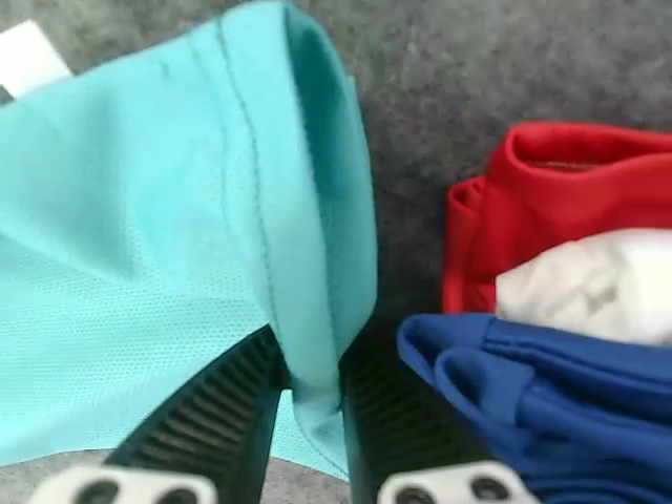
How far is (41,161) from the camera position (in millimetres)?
122

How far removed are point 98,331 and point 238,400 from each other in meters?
0.072

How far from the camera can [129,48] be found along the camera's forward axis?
118 mm

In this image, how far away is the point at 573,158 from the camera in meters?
0.098

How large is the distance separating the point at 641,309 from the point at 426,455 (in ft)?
0.147

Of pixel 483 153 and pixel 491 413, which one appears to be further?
pixel 483 153

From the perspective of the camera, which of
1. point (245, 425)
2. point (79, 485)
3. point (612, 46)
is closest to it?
point (79, 485)

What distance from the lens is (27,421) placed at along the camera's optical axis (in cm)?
15.7

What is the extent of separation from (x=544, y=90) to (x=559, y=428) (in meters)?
0.082

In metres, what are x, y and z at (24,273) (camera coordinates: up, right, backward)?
(-0.006, -0.094, -0.138)

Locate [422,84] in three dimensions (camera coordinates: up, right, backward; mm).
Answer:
(43, 19, -121)

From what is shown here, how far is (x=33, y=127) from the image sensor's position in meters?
0.121

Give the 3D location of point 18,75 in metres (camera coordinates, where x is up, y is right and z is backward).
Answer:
(0.046, -0.085, -0.122)

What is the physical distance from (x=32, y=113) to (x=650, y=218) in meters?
0.146

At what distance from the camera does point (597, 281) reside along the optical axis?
89 millimetres

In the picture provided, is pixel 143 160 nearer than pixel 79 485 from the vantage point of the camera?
No

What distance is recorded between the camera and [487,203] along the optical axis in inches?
4.52

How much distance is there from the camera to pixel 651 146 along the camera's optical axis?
9.2cm

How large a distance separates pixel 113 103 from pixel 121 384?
8.5 centimetres

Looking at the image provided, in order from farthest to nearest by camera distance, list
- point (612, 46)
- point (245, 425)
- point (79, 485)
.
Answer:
1. point (612, 46)
2. point (245, 425)
3. point (79, 485)

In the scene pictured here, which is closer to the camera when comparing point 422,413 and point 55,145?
point 422,413

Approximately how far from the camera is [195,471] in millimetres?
76

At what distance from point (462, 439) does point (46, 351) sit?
12.9 cm
